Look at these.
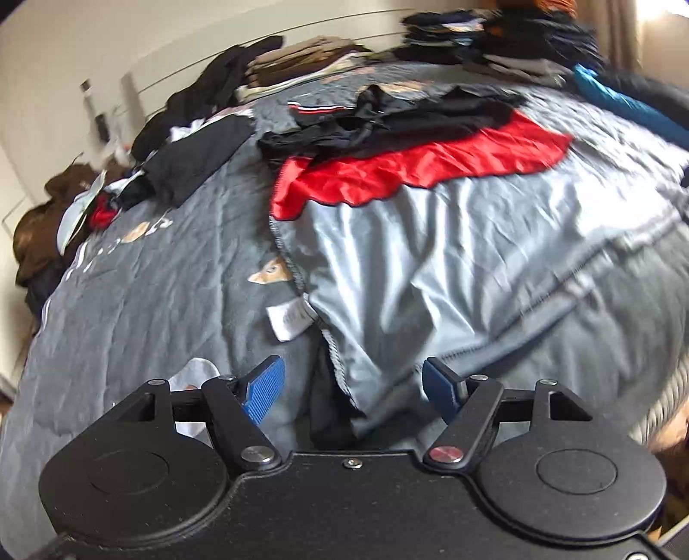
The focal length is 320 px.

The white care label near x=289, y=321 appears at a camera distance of 9.5 inches.
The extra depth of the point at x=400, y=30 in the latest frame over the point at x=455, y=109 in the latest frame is 38.7 inches.
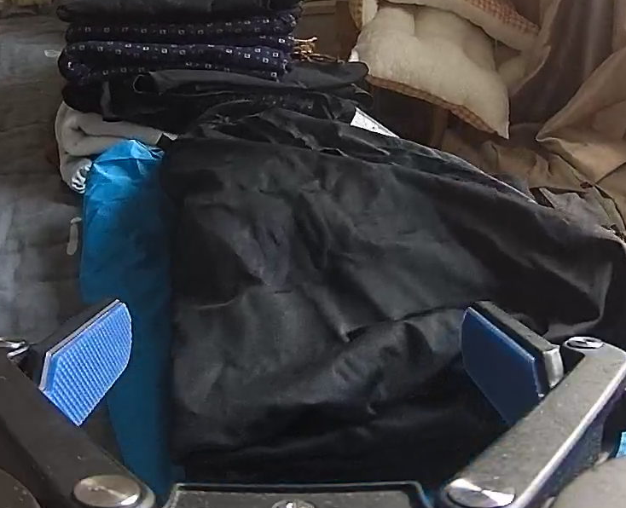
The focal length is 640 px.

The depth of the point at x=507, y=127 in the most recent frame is 44.1 inches.
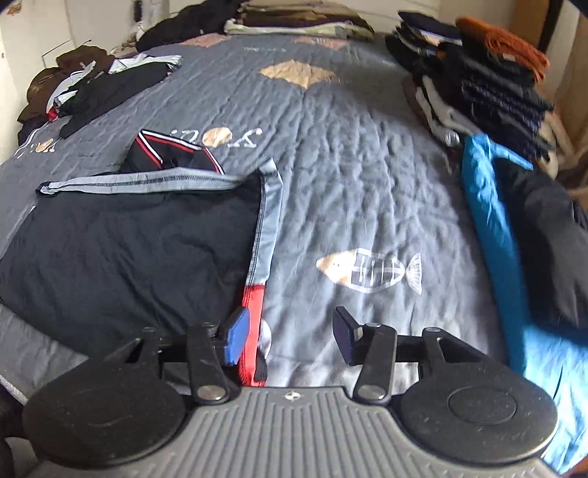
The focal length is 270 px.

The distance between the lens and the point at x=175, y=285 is 11.1 inches.
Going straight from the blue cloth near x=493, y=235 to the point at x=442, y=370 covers 14.3 inches.
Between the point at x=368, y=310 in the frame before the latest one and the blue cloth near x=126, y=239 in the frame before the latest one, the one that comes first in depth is the point at x=368, y=310 in the frame before the latest one.
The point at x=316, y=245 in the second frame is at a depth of 12.9 inches.
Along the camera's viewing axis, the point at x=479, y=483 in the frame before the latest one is 2.6 inches out.
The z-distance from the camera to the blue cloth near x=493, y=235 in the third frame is 12.5 inches.
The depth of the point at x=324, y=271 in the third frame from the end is 10.2 inches.
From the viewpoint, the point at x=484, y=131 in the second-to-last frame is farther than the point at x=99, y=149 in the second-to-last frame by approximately 20.7 inches.
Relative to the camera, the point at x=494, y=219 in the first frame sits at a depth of 11.0 inches.
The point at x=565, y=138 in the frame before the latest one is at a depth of 41.6 inches.
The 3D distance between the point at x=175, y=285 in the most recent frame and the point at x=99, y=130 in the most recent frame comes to 20.7 inches.
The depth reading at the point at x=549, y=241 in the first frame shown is 9.5 inches.
